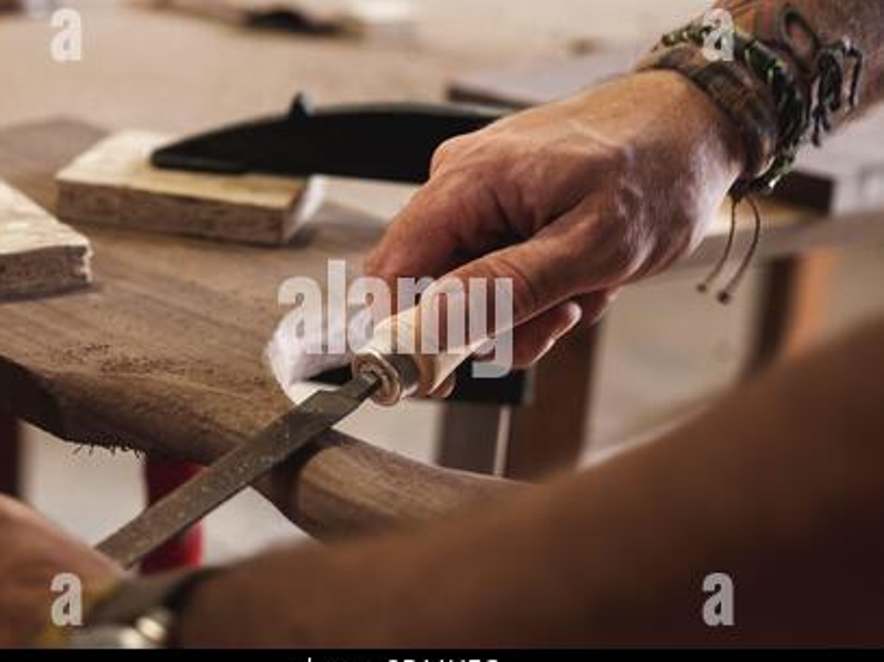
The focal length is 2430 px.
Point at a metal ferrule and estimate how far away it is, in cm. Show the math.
Position in the image: (387, 374)
Endpoints: (355, 354), (413, 391)
Span in the image = sqrt((413 - 355)**2 + (391 - 354)**2) = 69 px
True span ~ 2.9 cm
Distance = focal length * true span / span in the image = 2430 * 2.9 / 69 = 102.1 cm
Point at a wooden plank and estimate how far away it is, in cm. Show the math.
Position in the image: (179, 196)
Endpoints: (57, 179), (311, 213)
Span in the image = sqrt((311 - 57)**2 + (213 - 179)**2) = 256 px
True span ~ 13.2 cm
Distance = focal length * true span / span in the image = 2430 * 13.2 / 256 = 125.3 cm
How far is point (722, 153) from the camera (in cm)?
113.6
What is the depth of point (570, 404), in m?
1.666
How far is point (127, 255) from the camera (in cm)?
121.4
